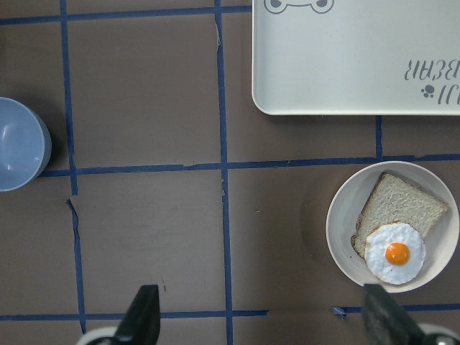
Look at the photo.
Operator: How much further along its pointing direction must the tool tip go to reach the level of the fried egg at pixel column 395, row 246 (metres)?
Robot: 0.321 metres
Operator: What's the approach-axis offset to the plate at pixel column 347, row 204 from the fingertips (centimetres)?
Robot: 35.3 centimetres
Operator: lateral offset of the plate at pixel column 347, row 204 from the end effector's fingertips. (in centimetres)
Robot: 16.2 centimetres to the right
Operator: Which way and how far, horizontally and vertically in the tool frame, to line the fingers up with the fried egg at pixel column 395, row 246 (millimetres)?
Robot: 224 millimetres to the right / 85 millimetres down
